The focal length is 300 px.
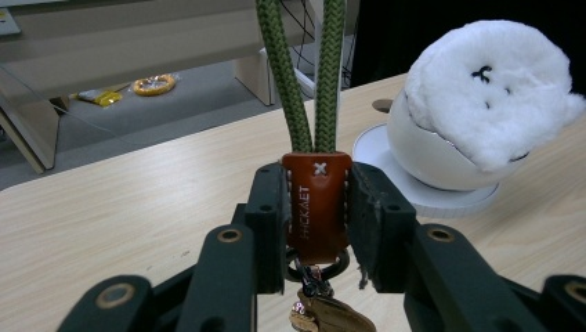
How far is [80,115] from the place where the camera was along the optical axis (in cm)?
171.6

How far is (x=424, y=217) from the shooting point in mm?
312

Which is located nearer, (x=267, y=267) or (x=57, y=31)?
(x=267, y=267)

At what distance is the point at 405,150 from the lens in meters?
0.293

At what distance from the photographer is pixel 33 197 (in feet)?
1.131

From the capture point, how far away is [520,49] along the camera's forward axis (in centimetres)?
26.9

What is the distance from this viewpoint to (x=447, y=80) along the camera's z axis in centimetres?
26.1

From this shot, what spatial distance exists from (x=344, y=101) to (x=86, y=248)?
0.409m

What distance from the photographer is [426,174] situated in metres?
0.293

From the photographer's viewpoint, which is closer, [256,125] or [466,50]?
[466,50]

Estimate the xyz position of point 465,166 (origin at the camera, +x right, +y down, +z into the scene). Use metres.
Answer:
(0.151, 0.000, 0.262)

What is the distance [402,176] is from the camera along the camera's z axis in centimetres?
34.0

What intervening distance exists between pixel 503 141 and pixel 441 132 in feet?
0.177

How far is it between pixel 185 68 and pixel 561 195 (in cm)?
146.0

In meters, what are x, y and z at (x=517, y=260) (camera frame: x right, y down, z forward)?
(0.208, 0.088, 0.276)

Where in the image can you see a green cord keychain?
[314,201]

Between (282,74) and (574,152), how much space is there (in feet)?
1.611
